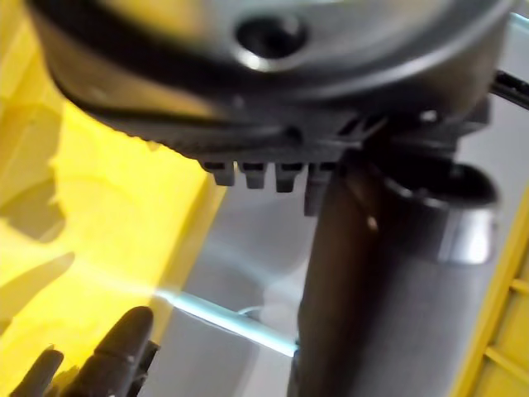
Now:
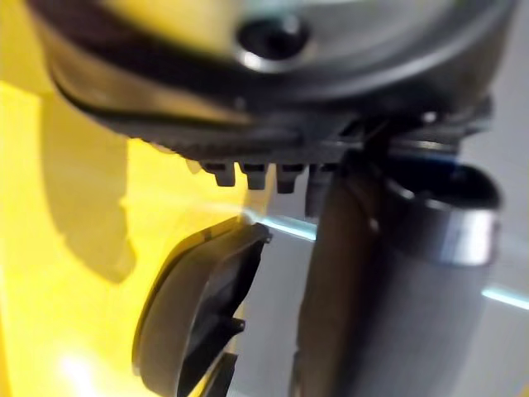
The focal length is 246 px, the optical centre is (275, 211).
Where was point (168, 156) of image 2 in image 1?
[94, 296]
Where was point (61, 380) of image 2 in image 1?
out of view
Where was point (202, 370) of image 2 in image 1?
out of view
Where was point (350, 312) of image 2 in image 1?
on the gripper
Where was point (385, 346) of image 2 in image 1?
on the gripper
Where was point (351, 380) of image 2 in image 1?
on the gripper
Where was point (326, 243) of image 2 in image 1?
on the gripper
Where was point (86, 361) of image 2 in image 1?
out of view
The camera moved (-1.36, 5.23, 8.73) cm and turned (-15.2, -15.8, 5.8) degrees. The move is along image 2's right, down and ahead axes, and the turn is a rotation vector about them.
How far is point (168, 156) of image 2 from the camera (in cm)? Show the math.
Match in image 1: (94, 296)
Lens distortion: small
Without the rotation = (94, 296) rotated by (15.2, 15.8, -5.8) degrees = (194, 232)
Disparity in y = 232 − 156 = 76 px
Pixels from centre = 232 − 211 = 21 px
Depth = (focal length × move down − pixels from centre × move ahead) / disparity = (246 × 5.23 − 21 × 8.73) / 76 = (1286.58 − 183.33) / 76 = 1103.25 / 76 = 14.5 cm
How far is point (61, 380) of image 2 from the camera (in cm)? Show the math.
Match in image 1: out of view, so can't triangulate
Depth ≈ 11.8 cm
